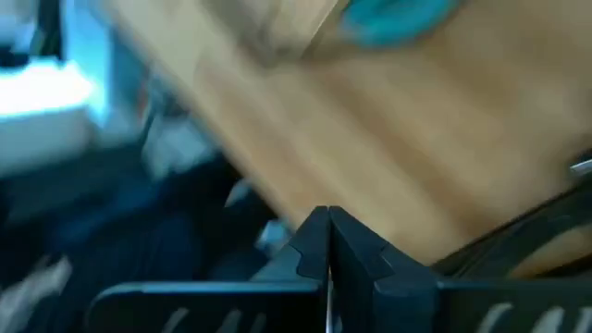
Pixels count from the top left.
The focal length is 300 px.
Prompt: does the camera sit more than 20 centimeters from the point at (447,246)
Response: yes

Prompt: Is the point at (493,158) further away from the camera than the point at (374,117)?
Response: no

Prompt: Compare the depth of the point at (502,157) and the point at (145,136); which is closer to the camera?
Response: the point at (502,157)

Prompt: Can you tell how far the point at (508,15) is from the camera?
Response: 23.1 centimeters

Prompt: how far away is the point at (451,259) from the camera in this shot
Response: 31.1 centimeters

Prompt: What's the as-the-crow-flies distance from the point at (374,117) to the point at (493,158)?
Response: 11.6 centimeters

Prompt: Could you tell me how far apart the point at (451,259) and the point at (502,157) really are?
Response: 11.6 centimeters

